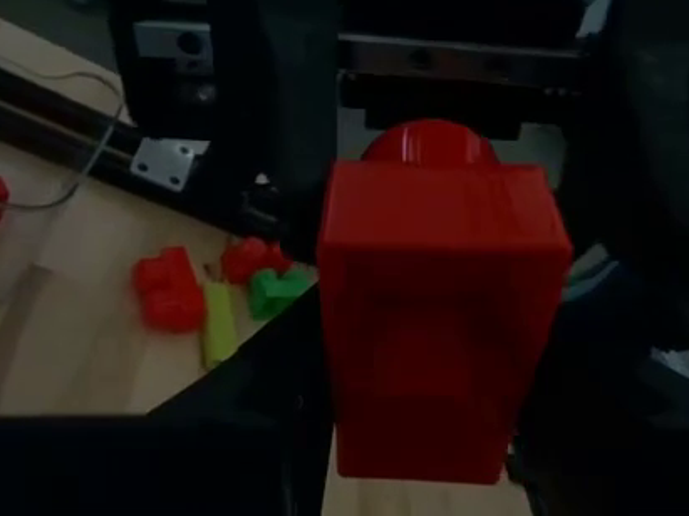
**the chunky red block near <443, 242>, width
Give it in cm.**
About 3.1 cm.

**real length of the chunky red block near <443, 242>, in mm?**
Around 61 mm, longest side.

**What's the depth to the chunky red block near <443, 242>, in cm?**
Somewhere near 6.6 cm.

